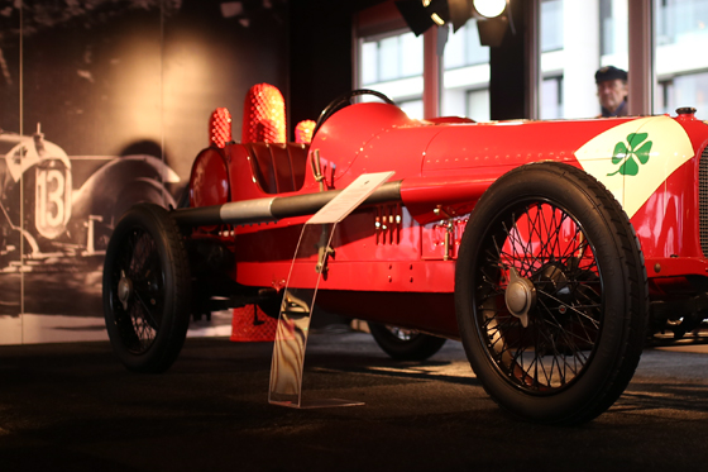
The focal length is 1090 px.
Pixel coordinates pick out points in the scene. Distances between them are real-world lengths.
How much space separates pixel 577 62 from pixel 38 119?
3836mm

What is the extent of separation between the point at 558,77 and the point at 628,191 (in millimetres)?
3822

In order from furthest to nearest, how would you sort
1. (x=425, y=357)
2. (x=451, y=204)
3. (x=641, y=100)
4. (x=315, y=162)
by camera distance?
(x=641, y=100) > (x=425, y=357) > (x=315, y=162) > (x=451, y=204)

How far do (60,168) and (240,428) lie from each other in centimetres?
520

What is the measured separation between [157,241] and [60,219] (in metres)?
3.22

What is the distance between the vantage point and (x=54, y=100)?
26.4 ft

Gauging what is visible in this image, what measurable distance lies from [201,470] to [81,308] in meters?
5.68

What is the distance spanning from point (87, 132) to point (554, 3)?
11.5 feet

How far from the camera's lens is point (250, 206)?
15.5 ft

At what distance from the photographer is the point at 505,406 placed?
3.23 meters

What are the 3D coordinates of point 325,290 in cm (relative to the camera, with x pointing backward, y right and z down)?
(-442, -11, 22)

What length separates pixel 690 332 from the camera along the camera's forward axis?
134 inches

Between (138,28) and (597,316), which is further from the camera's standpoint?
(138,28)

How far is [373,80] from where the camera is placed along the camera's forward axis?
28.6ft

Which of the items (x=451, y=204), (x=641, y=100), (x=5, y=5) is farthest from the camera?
(x=5, y=5)

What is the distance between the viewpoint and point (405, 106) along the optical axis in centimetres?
863

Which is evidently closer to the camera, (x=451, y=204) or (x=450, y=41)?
(x=451, y=204)

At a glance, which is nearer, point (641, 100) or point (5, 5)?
point (641, 100)

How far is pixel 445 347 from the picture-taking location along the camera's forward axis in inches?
262

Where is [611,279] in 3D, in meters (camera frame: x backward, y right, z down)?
(-2.87, 0.69, 0.12)

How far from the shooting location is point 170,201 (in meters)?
8.39

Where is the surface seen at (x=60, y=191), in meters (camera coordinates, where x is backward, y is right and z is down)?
(-8.02, -2.09, -0.32)

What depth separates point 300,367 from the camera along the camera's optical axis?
375cm
